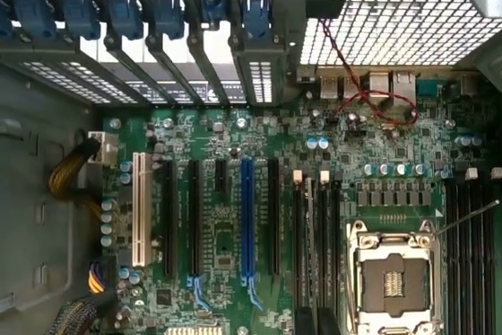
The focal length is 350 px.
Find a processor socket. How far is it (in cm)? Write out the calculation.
Position in the image: (393, 279)
Endpoints: (350, 285), (432, 283)
Apparent span = √((432 − 350)² + (285 − 283)²) = 82 px
Actual span ≈ 6.7 cm
Depth = focal length × actual span ÷ apparent span = 350 × 6.7 ÷ 82 = 28.6 cm
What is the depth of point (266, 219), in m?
0.280
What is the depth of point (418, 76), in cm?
26.7
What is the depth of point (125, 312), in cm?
27.0
